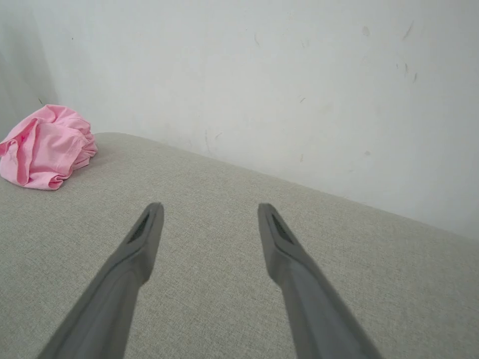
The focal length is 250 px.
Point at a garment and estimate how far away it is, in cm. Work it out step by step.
Position in the image: (44, 147)
Edge pixels: (7, 180), (84, 119)
Size in the image = sqrt((84 - 7)^2 + (180 - 119)^2) = 98 px
Physical size ≈ 16.2 cm
Distance from the camera = focal length * physical size / size in the image = 250 * 16.2 / 98 = 41.3 cm
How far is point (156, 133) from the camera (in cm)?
78.9
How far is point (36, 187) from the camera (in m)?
0.387
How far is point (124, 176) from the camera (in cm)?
42.4
